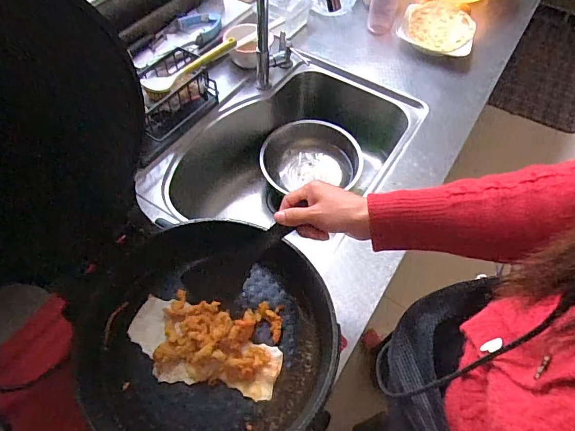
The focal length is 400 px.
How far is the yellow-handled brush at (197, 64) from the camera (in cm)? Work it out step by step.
Edges: (143, 88), (236, 44)
Real span parallel to the image plane ≈ 20.0 cm
Span in pixels = √((236 − 143)² + (88 − 44)²) = 103 px
Depth = focal length × real span / span in pixels = 400 × 20.0 / 103 = 77.7 cm
